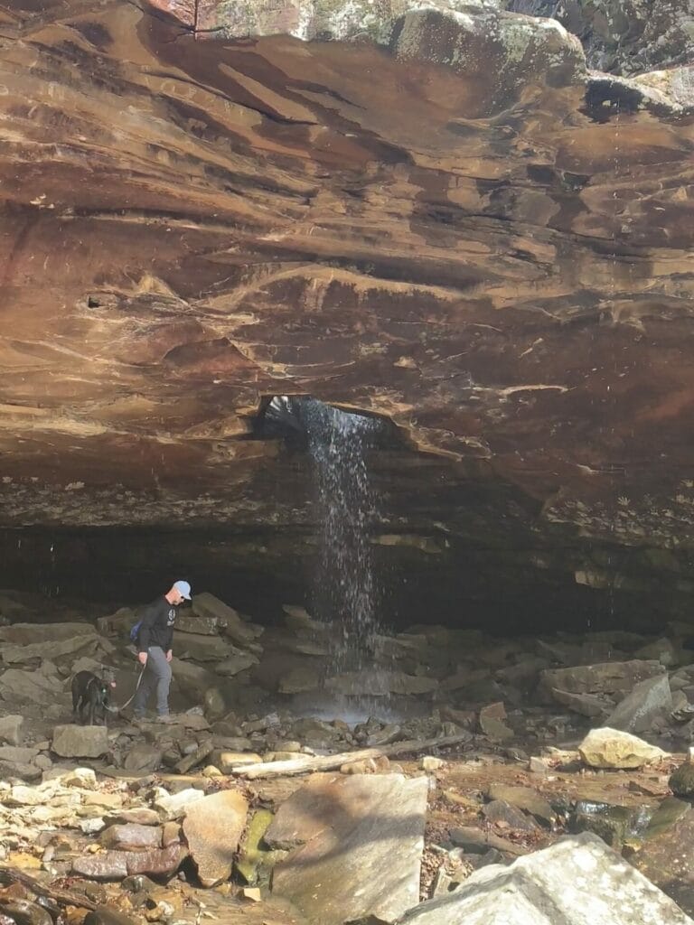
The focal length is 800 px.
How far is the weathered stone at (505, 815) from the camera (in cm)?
478.9
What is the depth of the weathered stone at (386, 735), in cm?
744.5
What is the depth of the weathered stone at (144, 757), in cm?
616.4
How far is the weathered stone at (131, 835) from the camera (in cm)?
446.1
